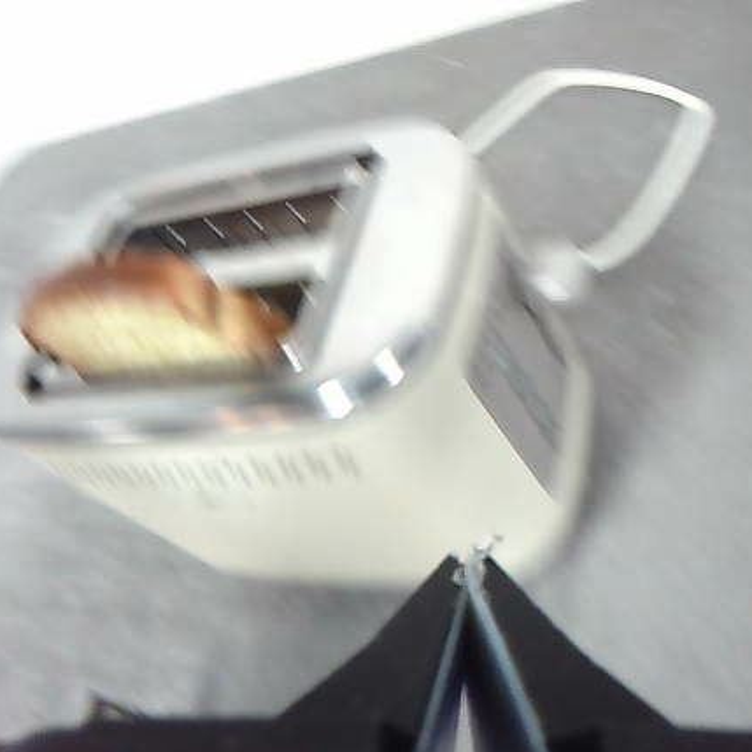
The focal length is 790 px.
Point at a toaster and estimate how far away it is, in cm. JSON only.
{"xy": [416, 428], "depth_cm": 29.6}
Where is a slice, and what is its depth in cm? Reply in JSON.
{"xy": [139, 311], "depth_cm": 28.4}
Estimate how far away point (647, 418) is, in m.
0.43
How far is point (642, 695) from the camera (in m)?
0.36
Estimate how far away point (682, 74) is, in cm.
57.1
